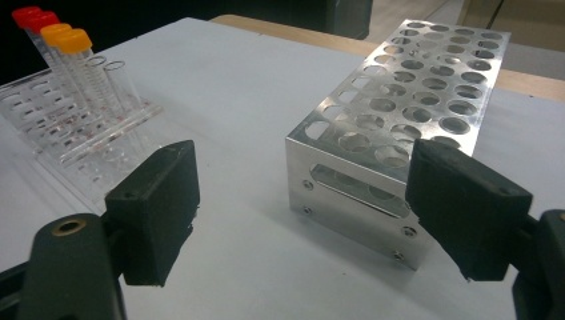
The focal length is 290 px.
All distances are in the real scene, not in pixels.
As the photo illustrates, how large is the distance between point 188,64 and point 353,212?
359 millimetres

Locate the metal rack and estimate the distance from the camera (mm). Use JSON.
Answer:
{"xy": [400, 114], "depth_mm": 196}

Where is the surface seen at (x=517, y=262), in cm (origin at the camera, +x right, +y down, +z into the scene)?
(5.6, 2.4, 6.8)

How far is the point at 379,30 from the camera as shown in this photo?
2315 millimetres

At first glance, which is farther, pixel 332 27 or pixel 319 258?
pixel 332 27

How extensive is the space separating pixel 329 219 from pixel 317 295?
53 millimetres

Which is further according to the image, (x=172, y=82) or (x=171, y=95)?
(x=172, y=82)

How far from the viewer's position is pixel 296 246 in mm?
210

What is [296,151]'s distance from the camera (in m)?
0.19

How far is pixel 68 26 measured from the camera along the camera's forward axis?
0.23 metres

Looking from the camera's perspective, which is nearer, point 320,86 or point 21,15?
point 21,15

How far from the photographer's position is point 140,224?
0.07 meters

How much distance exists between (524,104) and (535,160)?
0.10 metres

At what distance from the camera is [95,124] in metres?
0.22

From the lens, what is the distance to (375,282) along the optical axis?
18.8 cm

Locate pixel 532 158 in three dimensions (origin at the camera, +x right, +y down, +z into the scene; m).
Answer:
(0.226, -0.002, 0.260)

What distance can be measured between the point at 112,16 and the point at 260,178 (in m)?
0.84

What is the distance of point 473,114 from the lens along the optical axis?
0.631 ft
